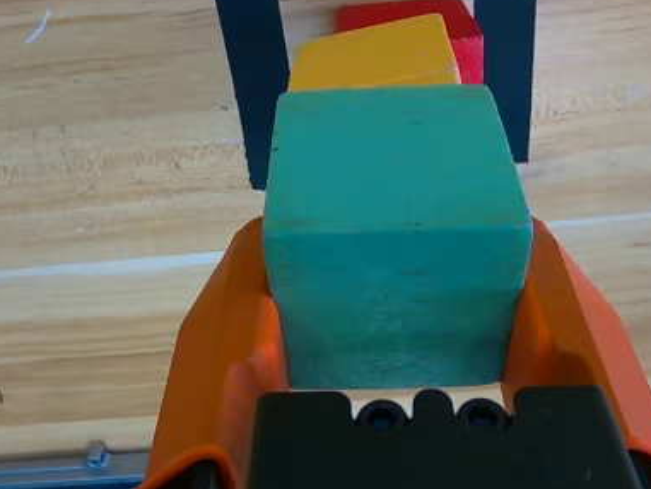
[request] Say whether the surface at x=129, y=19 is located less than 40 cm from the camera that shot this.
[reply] yes
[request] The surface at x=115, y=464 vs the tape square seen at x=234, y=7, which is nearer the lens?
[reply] the tape square seen at x=234, y=7
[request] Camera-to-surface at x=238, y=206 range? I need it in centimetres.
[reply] about 25.6 cm
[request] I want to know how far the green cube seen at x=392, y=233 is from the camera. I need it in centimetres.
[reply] about 10.1 cm
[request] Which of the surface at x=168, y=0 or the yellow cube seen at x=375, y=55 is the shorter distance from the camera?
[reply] the yellow cube seen at x=375, y=55
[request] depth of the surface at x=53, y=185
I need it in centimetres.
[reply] about 25.3 cm
